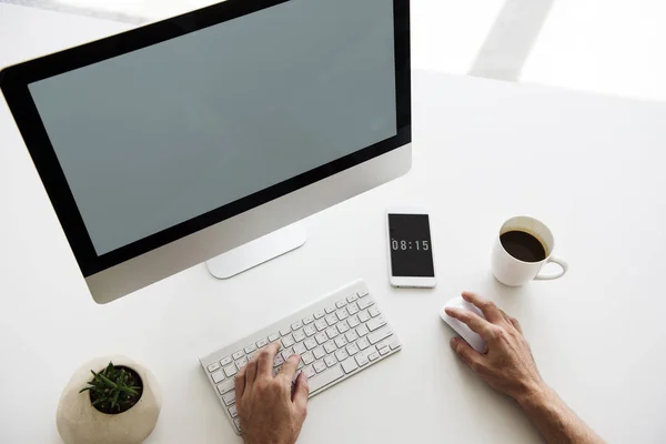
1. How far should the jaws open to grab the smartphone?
~0.07 m
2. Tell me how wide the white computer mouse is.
~0.05 m
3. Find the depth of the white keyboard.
~1.47 m
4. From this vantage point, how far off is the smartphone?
~1.58 m
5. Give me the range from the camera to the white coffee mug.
~1.49 m
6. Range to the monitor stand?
~1.57 m
